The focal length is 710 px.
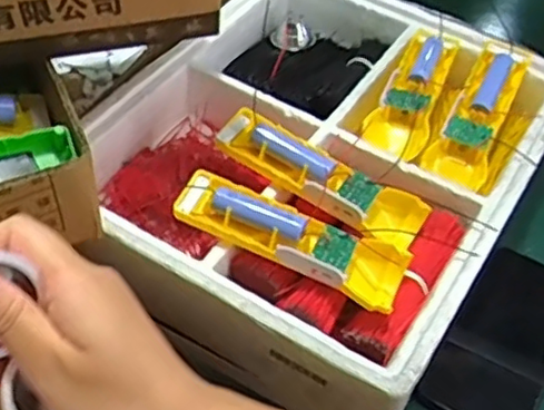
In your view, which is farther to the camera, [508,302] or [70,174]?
[508,302]

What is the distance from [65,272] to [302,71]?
43.6 centimetres

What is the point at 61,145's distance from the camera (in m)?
0.461

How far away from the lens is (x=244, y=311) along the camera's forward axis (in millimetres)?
455

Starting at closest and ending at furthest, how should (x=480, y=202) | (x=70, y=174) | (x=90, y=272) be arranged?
(x=90, y=272) < (x=70, y=174) < (x=480, y=202)

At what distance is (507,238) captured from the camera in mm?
588

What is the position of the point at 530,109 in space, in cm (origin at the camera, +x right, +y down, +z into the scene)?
(23.1, -8.5, 65.1)

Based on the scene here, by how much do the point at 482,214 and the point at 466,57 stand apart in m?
0.199

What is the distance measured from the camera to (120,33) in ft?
1.538

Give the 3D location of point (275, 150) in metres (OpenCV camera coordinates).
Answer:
(0.002, -0.039, 0.528)

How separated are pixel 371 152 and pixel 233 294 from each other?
179mm

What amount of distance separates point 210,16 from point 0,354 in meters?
0.275

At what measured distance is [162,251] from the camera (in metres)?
0.482

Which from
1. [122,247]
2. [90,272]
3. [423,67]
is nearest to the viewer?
[90,272]

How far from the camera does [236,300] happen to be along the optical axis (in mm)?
459

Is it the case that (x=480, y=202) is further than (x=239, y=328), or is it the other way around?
(x=480, y=202)

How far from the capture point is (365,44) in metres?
0.691

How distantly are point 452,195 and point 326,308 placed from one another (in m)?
0.142

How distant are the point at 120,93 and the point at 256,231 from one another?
0.186 metres

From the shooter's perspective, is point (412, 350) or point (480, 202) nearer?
point (412, 350)

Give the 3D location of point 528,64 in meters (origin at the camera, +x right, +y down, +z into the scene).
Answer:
(0.222, -0.121, 0.630)

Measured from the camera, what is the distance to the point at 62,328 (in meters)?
0.283

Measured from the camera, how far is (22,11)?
435 mm
